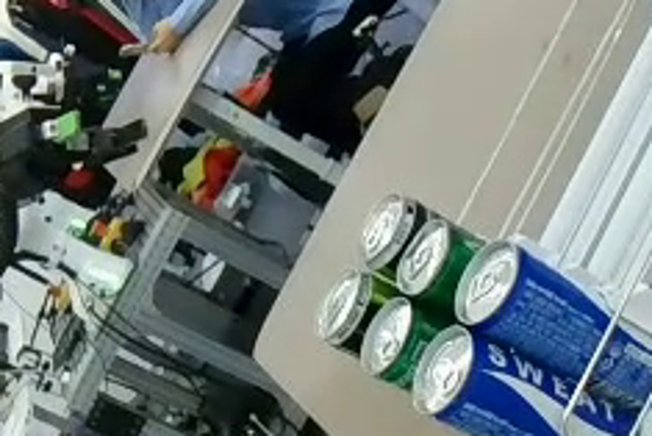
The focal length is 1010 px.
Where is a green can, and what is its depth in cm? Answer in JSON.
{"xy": [400, 331], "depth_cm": 60.3}
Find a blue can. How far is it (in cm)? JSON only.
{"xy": [475, 387], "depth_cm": 53.2}
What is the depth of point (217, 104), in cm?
260.9
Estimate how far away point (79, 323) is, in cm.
270.0
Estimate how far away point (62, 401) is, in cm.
274.1
